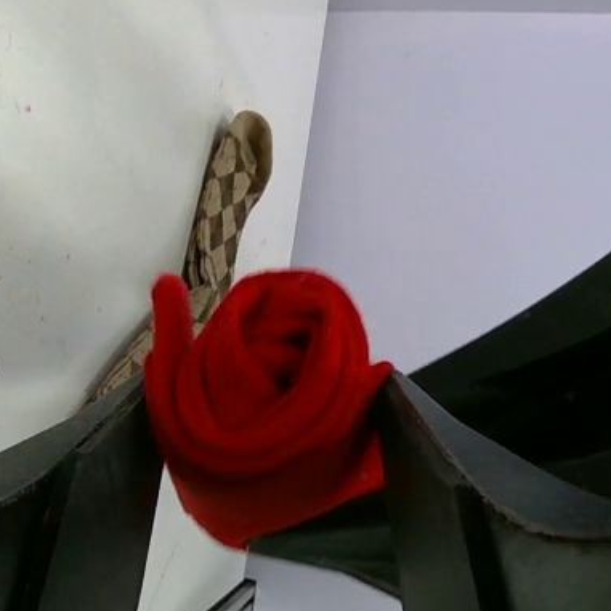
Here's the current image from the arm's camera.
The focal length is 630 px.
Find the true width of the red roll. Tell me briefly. Looks like 4.5 centimeters.
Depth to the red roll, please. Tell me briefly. It's 12.5 centimeters away.
